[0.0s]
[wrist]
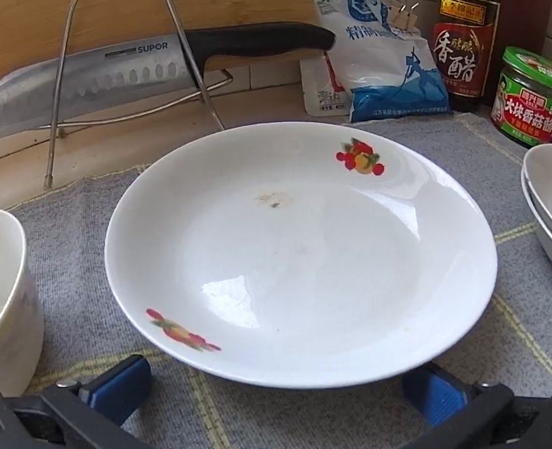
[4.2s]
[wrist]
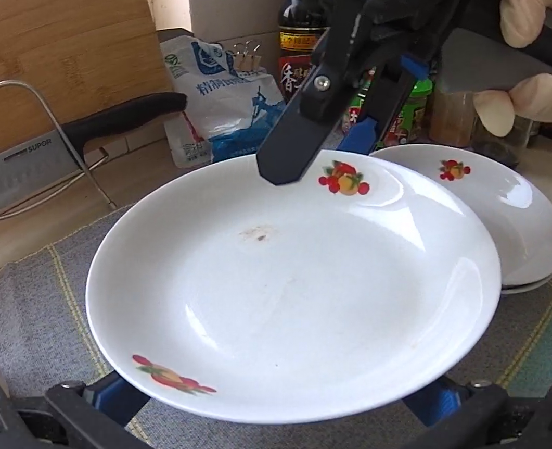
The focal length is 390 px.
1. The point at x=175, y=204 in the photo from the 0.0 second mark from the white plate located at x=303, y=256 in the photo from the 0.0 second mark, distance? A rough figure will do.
Around 73 millimeters
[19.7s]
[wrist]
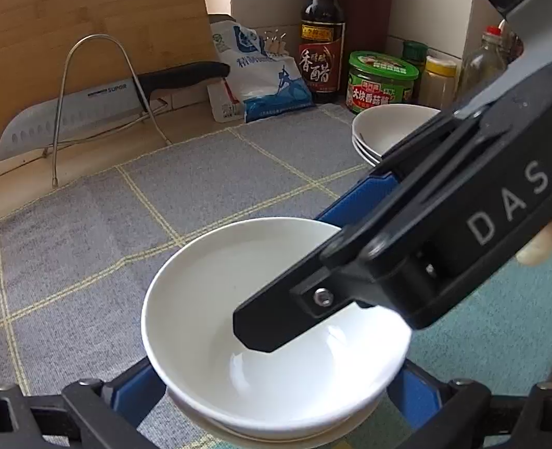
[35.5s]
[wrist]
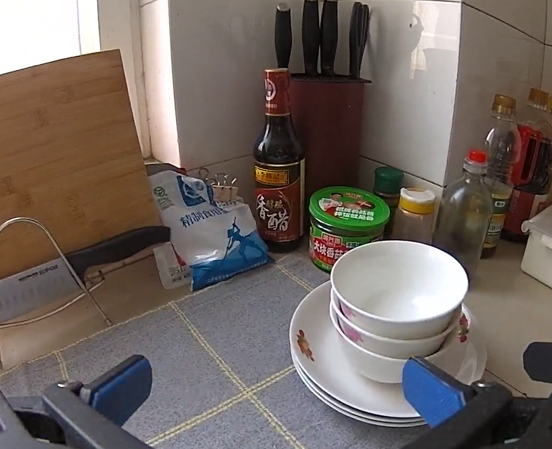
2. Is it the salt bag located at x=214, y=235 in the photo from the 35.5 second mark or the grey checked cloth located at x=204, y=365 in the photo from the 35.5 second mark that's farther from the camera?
The salt bag
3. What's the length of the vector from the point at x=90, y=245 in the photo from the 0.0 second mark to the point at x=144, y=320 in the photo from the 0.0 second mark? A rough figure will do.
Around 105 millimeters
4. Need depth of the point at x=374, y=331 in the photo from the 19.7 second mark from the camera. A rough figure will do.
Around 150 millimeters
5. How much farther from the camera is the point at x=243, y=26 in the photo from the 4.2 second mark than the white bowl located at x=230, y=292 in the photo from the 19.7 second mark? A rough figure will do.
282 millimeters
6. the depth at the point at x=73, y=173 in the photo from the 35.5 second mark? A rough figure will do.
Around 388 millimeters
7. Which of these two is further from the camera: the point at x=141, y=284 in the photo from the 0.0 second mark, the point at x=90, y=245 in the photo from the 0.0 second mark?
The point at x=90, y=245 in the photo from the 0.0 second mark
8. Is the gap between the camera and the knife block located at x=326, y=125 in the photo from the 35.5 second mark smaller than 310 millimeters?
No
